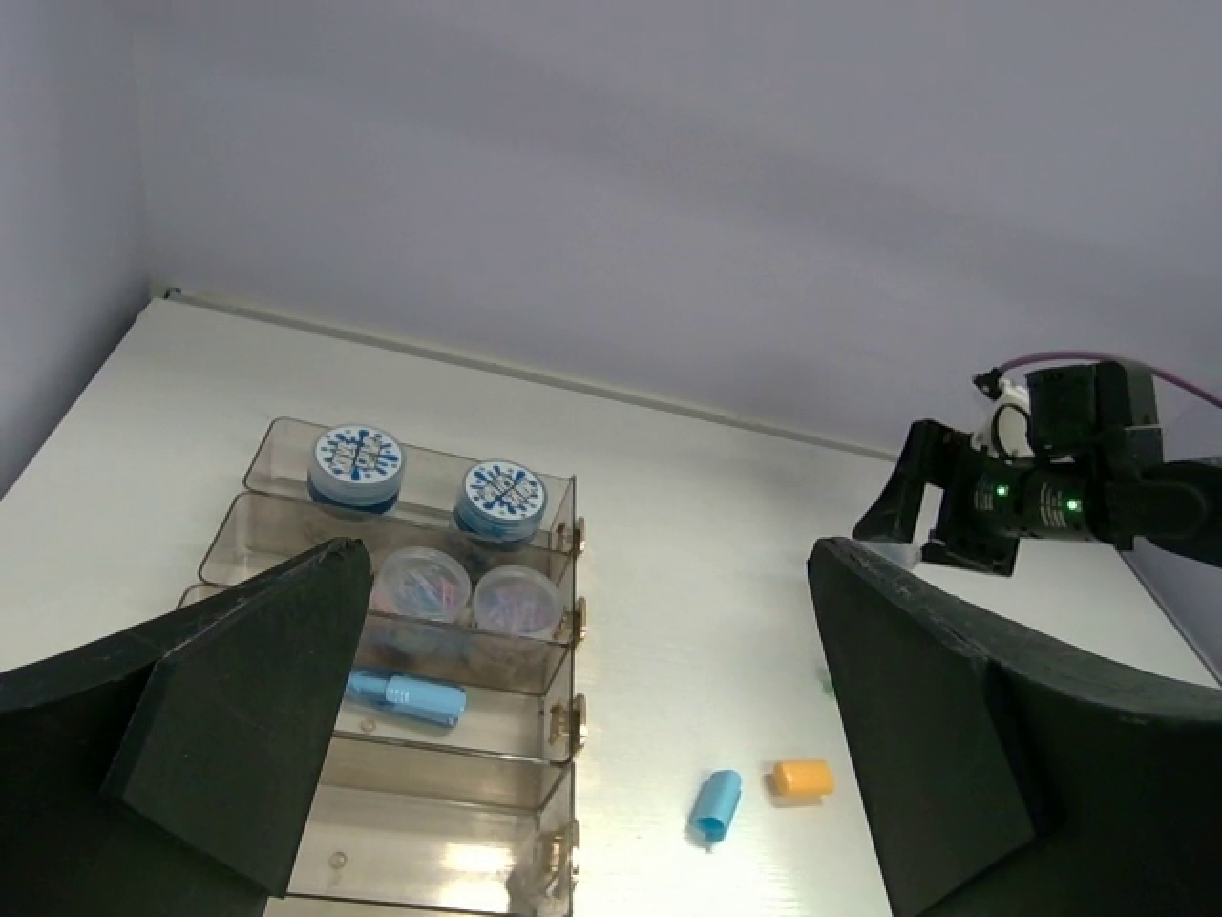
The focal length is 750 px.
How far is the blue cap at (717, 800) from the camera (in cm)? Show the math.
True size: about 4.2 cm
Edge pixels: (705, 835), (729, 771)
Size in the image = sqrt((729 - 705)^2 + (835 - 771)^2) = 68 px
Depth = focal length * true size / size in the image = 750 * 4.2 / 68 = 46.3 cm
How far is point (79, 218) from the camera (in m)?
0.55
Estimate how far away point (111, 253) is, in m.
0.61
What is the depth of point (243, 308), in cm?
72.2
